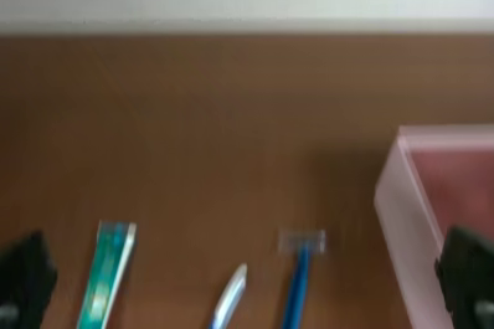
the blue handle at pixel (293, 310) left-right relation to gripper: right
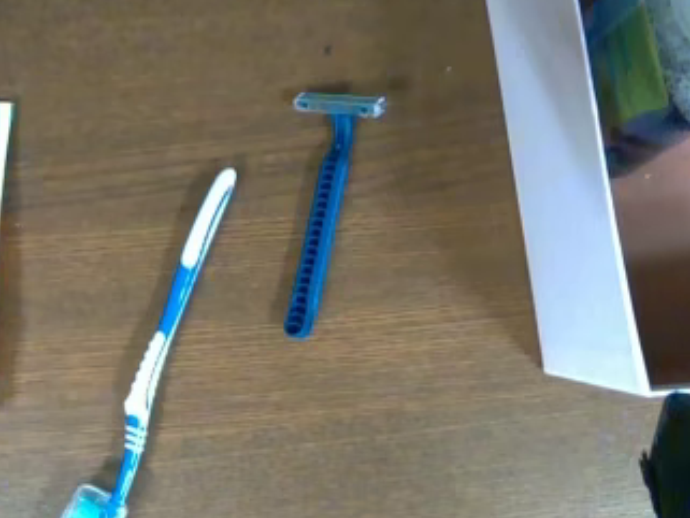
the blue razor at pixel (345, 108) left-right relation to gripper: right
